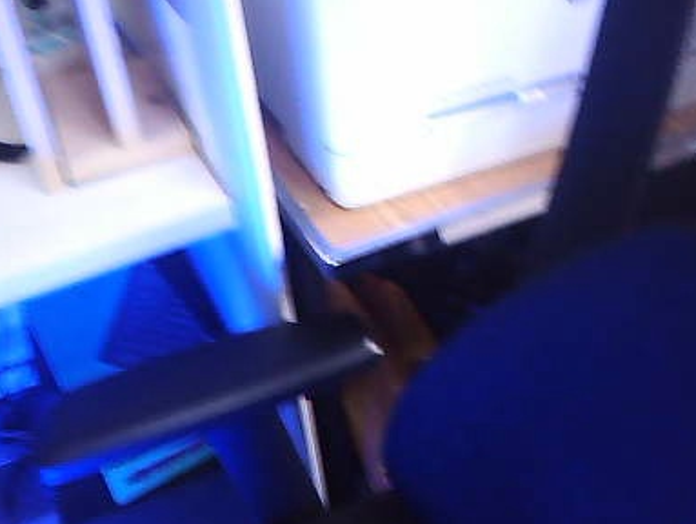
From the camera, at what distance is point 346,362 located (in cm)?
63.4

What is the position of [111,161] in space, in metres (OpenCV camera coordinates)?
(-0.193, -0.082, 0.666)

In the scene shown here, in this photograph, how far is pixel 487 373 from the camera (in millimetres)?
531

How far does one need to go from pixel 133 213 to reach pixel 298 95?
169 millimetres

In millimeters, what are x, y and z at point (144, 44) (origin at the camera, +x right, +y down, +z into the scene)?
(-197, -210, 791)

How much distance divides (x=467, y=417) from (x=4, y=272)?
340 mm

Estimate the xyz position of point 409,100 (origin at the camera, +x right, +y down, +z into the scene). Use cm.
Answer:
(4.8, -12.5, 64.1)

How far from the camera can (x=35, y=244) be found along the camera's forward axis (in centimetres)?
60.7

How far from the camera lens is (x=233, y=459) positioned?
67.8 cm

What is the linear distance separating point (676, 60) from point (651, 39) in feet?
0.070

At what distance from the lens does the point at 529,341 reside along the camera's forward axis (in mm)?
500

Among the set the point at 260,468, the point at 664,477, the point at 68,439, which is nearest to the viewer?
the point at 664,477

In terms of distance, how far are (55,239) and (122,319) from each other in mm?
361

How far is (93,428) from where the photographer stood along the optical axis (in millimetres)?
572

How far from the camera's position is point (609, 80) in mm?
532

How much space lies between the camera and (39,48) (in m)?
0.837

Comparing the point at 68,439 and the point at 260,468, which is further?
the point at 260,468

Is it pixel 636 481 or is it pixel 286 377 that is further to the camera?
pixel 286 377

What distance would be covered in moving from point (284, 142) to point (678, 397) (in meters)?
0.455

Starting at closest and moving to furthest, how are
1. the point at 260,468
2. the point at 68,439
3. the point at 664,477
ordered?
the point at 664,477 < the point at 68,439 < the point at 260,468

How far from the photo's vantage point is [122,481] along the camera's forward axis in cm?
78.2

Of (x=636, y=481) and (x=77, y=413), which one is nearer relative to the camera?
(x=636, y=481)

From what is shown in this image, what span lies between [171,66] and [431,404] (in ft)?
1.146
